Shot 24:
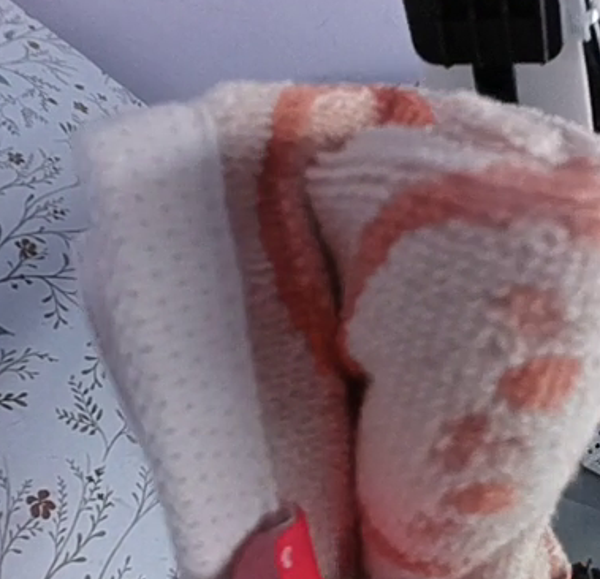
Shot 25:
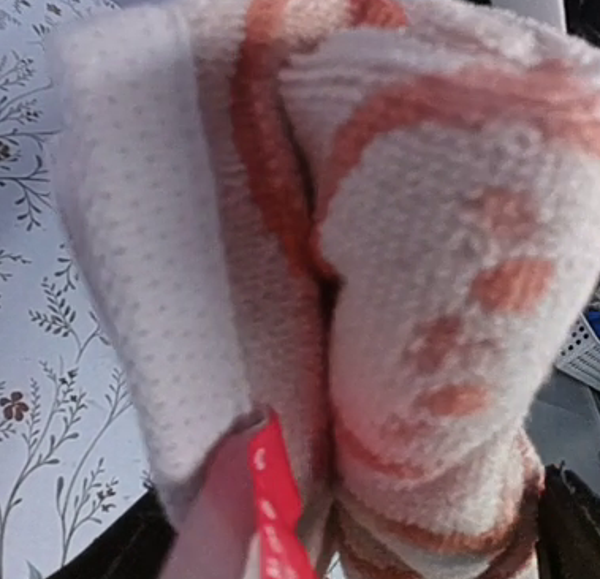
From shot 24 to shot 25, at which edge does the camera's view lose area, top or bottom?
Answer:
top
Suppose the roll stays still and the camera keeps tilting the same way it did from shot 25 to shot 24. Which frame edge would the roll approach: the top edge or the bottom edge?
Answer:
the bottom edge
